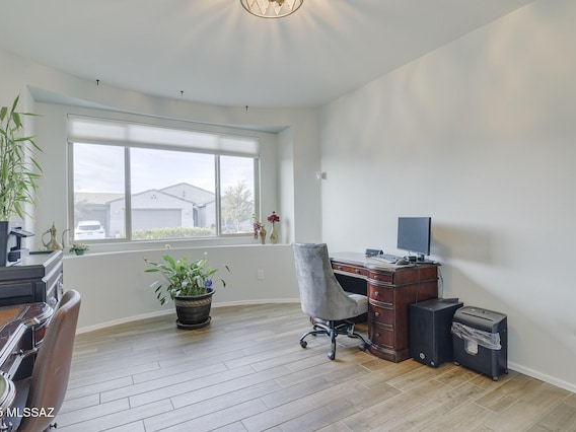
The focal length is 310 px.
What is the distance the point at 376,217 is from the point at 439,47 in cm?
185

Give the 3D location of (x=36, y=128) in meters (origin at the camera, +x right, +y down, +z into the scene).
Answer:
(-2.88, -1.00, 3.53)

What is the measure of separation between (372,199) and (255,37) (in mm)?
2176

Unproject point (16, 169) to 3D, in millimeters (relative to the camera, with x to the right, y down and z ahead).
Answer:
(-2721, -463, 3104)

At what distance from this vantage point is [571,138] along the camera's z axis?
7.16ft

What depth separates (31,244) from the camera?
11.2ft

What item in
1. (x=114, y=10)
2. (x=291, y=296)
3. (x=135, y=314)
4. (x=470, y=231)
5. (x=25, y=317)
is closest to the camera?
(x=25, y=317)

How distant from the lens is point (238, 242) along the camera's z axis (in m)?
4.84

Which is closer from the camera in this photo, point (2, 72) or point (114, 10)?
point (114, 10)

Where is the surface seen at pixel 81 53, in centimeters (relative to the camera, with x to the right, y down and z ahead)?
(-198, -156, 296)

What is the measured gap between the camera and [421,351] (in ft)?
8.66

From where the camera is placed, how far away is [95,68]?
327 cm

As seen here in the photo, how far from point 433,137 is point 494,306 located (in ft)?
5.44

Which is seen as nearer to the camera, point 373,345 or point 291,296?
point 373,345

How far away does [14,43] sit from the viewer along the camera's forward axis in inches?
110

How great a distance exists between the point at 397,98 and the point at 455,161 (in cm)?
103

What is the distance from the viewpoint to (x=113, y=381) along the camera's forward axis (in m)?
2.42

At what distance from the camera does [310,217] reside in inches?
184

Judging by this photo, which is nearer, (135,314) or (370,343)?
(370,343)

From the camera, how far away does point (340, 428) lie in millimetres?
1847

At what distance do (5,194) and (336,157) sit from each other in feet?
11.5

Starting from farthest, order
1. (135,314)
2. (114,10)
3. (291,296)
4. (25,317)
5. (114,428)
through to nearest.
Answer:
(291,296) > (135,314) > (114,10) > (114,428) > (25,317)

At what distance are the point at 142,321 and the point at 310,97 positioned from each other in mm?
3657
